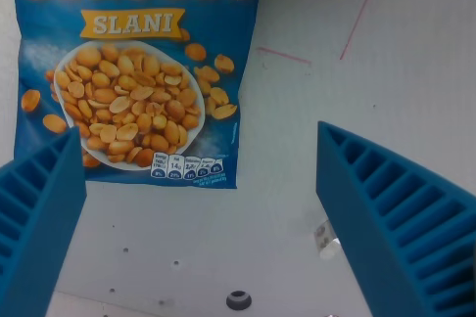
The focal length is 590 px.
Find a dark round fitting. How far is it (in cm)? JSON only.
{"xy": [240, 300], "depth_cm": 45.9}
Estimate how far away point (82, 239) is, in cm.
43.1
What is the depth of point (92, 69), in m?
0.35
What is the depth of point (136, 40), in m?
0.33
